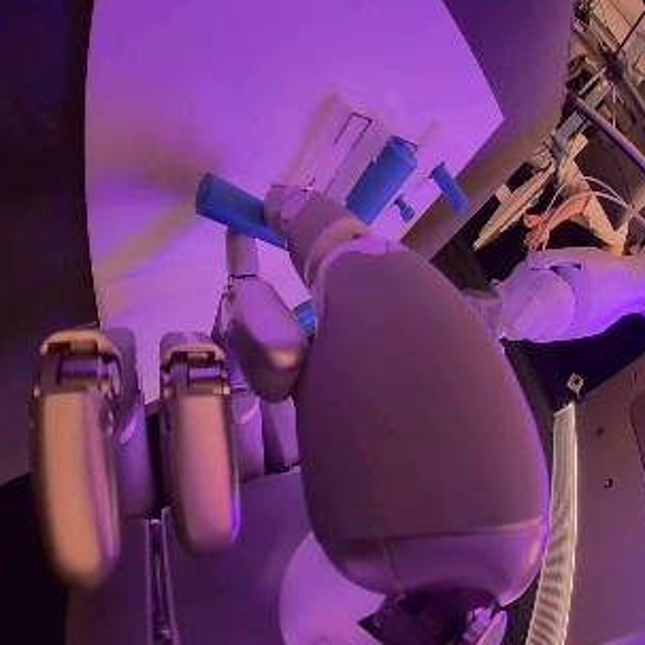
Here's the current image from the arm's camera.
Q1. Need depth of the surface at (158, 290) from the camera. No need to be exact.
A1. 6 in

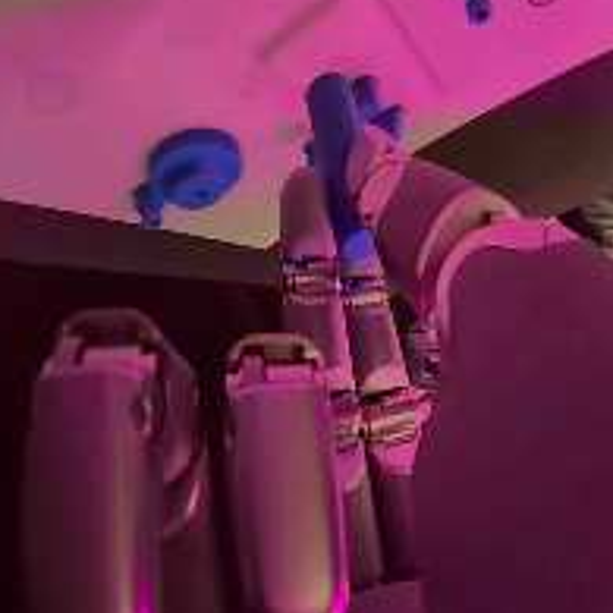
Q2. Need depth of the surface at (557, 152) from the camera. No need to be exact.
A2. 16 in

